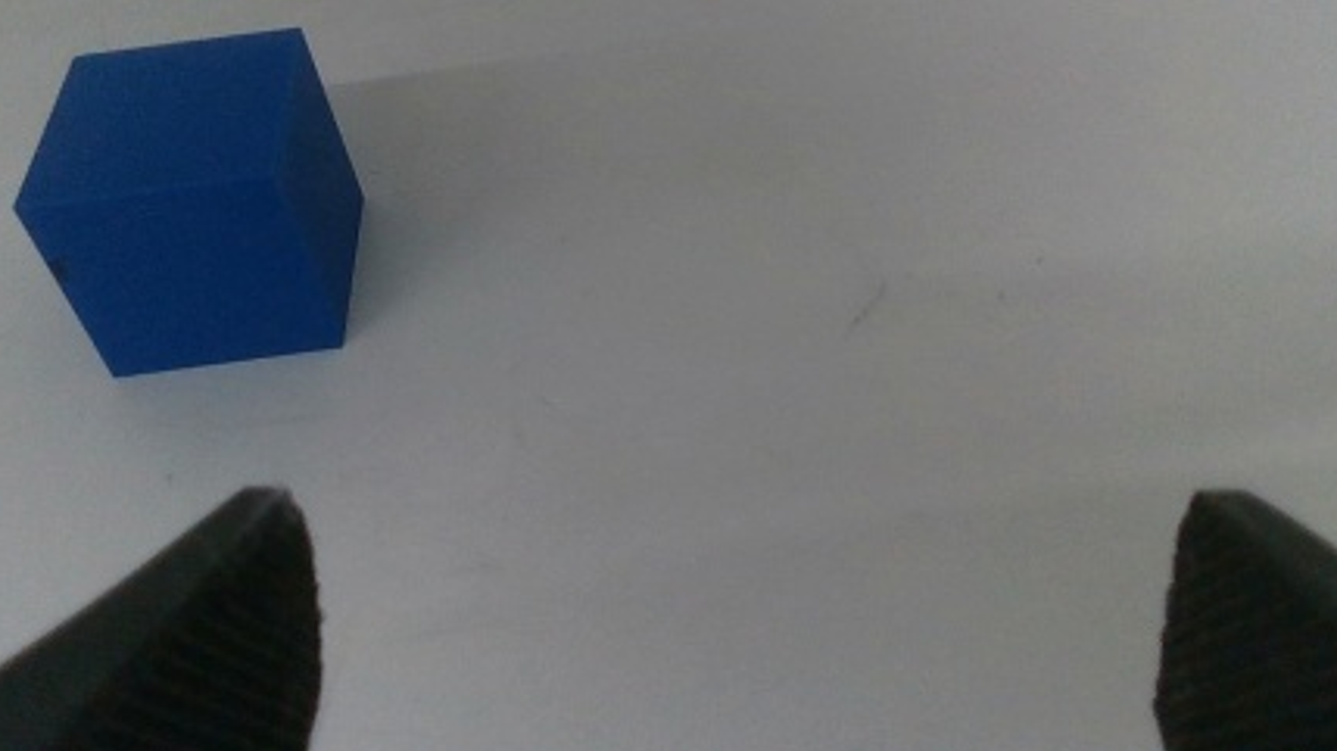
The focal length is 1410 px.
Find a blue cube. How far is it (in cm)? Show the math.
Position in the image: (188, 200)
Edge pixels: (167, 43), (211, 361)
Apparent span = √((211 - 167)² + (361 - 43)²) = 321 px
Physical span ≈ 6.9 cm
Depth = focal length × physical span / apparent span = 1410 × 6.9 / 321 = 30.3 cm
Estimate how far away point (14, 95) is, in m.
0.394
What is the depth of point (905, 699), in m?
0.236
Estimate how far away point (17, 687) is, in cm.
8.3
